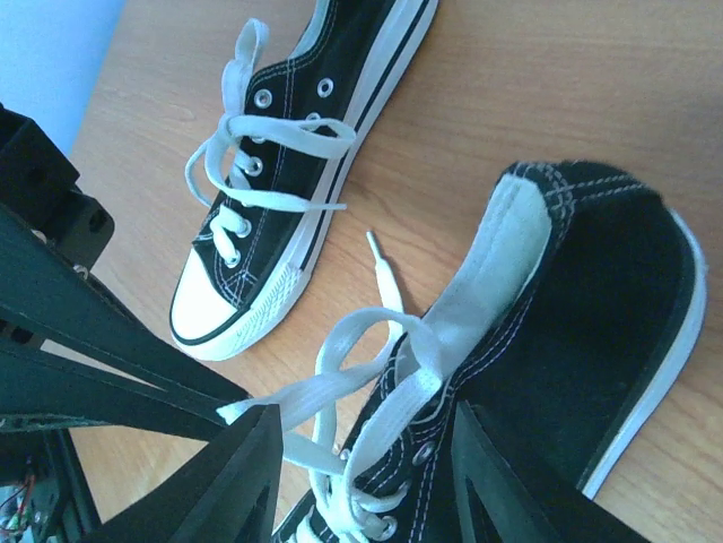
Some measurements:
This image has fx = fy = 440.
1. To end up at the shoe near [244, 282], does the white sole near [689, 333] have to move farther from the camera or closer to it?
farther
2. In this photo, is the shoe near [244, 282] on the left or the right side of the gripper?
left
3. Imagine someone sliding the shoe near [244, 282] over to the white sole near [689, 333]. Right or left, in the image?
right
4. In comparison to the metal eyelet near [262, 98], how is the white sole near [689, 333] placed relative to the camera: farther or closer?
closer
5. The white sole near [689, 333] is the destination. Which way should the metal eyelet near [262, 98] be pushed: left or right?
right
